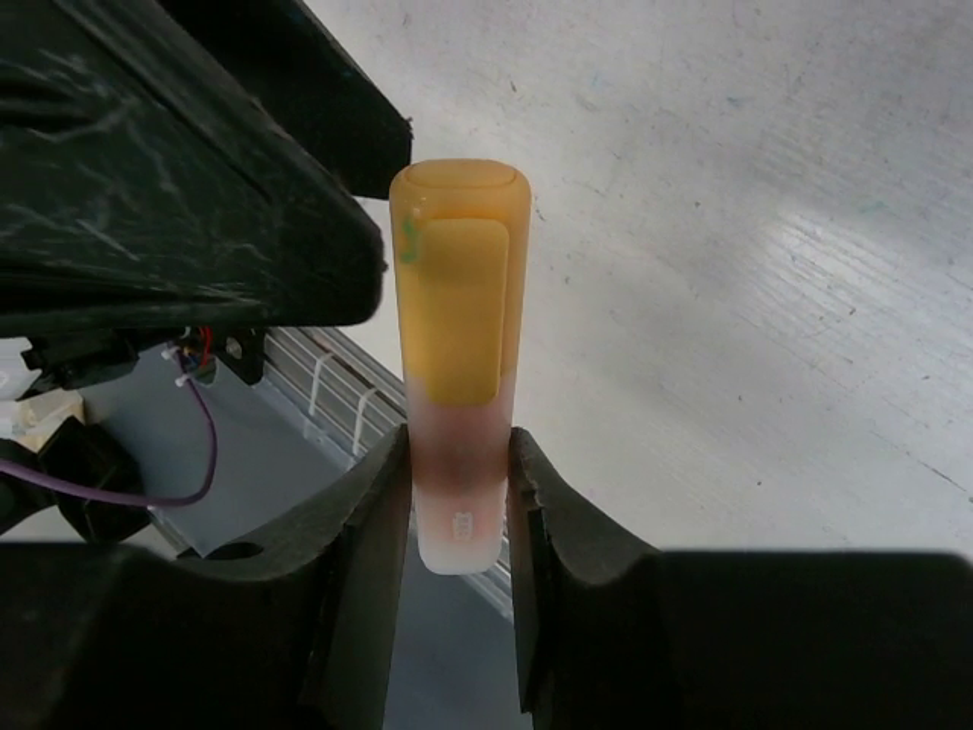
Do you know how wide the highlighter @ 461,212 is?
2.2cm.
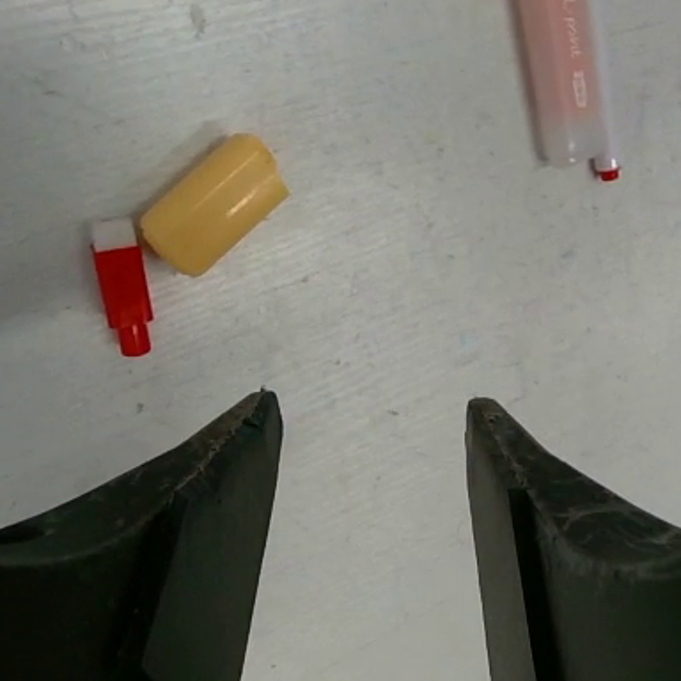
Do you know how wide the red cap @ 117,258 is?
1.3cm.
